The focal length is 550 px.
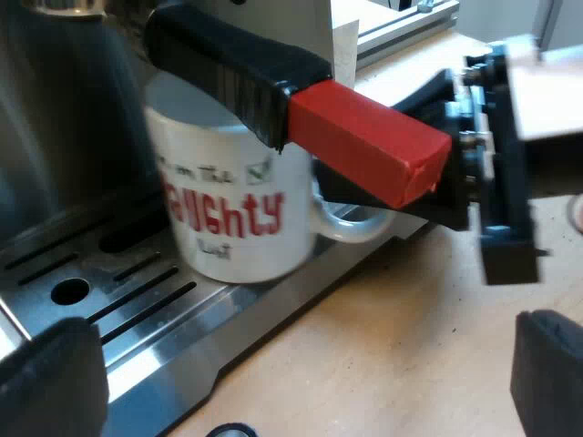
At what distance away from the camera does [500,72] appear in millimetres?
220

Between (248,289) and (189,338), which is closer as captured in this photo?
(189,338)

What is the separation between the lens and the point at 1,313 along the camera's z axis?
0.28m

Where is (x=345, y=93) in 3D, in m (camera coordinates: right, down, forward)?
(0.014, -0.042, 0.166)

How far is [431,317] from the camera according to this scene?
353 millimetres

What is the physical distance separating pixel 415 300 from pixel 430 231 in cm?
7.2

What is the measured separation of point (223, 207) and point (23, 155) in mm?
120

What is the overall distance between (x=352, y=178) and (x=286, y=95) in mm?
32

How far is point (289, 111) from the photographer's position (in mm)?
165

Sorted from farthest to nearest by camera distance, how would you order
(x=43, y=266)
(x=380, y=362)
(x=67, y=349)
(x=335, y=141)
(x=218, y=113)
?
(x=380, y=362) → (x=43, y=266) → (x=218, y=113) → (x=335, y=141) → (x=67, y=349)

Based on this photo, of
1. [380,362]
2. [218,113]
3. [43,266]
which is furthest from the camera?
[380,362]

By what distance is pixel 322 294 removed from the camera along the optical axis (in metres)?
0.37

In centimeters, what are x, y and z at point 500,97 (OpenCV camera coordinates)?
(7.9, -5.3, 21.7)

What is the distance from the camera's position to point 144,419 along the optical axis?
268mm

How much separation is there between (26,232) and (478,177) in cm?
24.7

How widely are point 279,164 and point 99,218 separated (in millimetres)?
140

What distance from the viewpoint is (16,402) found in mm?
90

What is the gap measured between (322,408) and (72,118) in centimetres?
21.0

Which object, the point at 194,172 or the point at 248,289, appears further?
the point at 248,289

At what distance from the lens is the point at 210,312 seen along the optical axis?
0.28 meters

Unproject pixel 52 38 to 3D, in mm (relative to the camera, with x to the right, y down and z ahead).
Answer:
(-121, -95, 274)

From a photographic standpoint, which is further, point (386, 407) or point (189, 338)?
point (386, 407)

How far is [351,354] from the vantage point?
33.1cm
